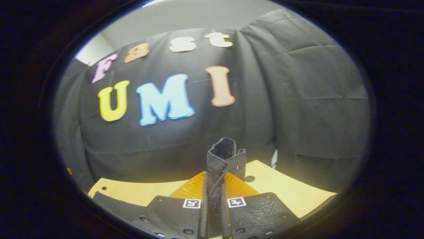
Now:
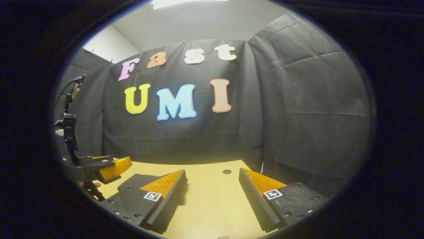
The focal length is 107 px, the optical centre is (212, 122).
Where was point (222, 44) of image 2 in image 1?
[213, 32]
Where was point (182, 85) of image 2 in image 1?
[170, 76]
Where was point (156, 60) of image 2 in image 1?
[136, 53]
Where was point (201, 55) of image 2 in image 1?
[191, 43]
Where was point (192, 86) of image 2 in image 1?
[184, 76]
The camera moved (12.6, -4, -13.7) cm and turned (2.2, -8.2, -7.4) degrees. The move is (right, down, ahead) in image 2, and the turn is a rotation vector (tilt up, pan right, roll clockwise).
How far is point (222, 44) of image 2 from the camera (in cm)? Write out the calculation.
Match in image 1: (213, 32)
Lens distortion: too large to triangulate
Depth ~ 101.4 cm
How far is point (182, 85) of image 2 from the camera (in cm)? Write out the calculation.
Match in image 1: (170, 76)
Lens distortion: too large to triangulate
Depth ~ 98.4 cm
